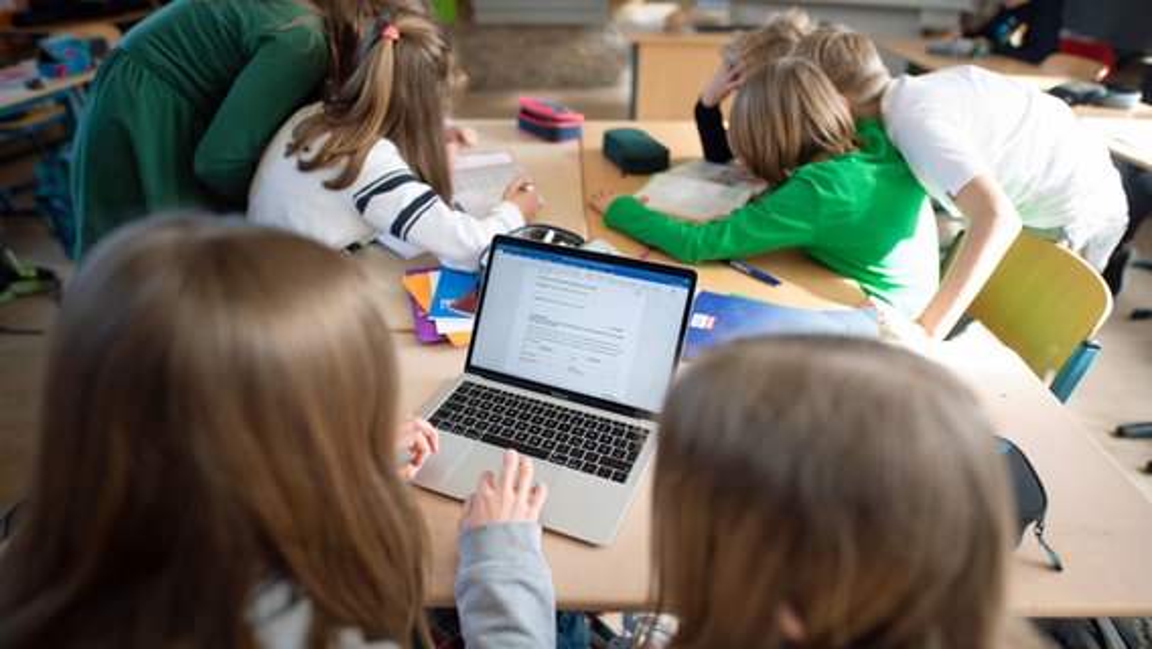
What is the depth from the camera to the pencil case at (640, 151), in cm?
184.0
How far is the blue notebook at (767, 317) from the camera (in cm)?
115.7
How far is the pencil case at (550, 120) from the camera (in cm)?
202.5
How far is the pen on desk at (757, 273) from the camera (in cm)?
137.9
